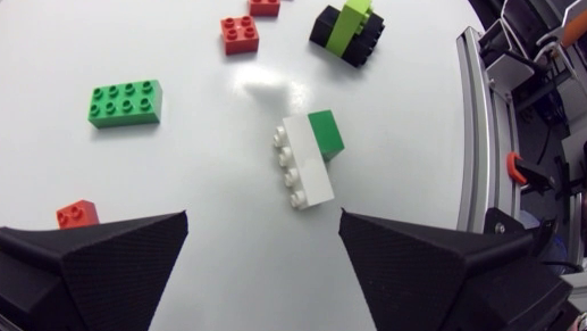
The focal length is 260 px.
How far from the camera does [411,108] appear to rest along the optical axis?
0.248 meters

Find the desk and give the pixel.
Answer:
[24,222]

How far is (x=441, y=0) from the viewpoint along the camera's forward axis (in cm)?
34.8

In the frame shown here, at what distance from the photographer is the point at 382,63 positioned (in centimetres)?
25.7

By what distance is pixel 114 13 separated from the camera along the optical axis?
208mm

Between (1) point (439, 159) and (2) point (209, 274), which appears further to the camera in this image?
(1) point (439, 159)

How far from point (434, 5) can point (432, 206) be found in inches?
13.67

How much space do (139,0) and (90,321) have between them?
0.323m

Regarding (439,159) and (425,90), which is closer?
(439,159)

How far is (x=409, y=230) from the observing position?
73 mm

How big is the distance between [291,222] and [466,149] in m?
0.218

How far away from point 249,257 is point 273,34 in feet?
0.682

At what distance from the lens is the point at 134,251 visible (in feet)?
0.210

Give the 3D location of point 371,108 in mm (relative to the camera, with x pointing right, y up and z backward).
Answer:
(76, 53, -236)

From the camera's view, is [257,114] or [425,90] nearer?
[257,114]

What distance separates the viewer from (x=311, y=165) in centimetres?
17.6

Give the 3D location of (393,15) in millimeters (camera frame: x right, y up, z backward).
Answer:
(143, 199, -290)

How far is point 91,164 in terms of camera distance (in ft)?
0.550
